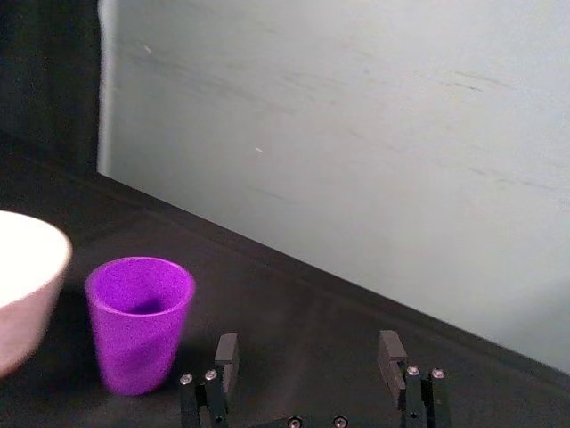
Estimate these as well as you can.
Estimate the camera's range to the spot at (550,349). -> It's about 66.5 centimeters away.
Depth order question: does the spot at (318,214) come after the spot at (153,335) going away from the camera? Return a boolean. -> True
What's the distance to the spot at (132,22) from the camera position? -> About 78.4 centimeters.
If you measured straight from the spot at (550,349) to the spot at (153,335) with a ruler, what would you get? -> Looks like 76.4 centimeters.
